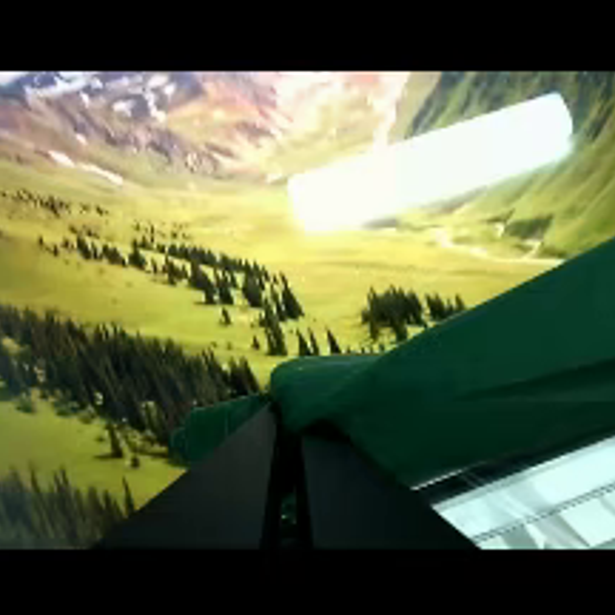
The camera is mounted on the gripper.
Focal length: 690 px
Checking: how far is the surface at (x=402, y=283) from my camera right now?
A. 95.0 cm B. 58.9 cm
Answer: B
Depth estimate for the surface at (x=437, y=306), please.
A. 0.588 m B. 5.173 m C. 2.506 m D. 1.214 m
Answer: A
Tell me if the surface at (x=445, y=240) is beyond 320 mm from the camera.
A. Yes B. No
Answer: A
